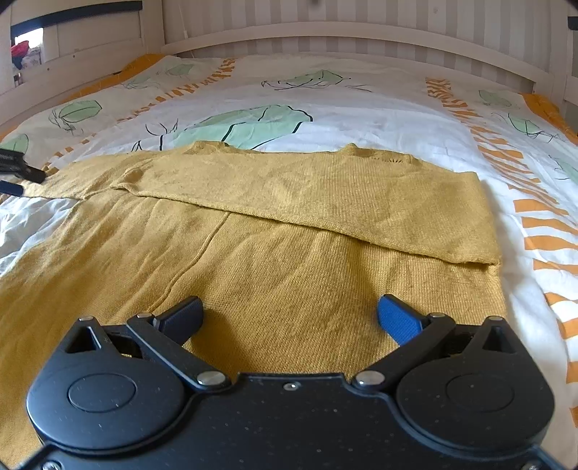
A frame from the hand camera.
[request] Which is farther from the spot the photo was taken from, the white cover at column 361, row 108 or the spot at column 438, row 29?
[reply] the spot at column 438, row 29
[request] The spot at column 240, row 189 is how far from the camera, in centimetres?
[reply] 22.1 cm
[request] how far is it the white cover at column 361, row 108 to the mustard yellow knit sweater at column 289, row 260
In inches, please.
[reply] 16.0 in
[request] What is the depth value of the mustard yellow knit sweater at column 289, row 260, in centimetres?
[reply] 15.9 cm
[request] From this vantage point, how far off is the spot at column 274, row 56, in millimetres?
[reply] 894 mm
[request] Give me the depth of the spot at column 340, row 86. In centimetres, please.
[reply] 62.6 cm
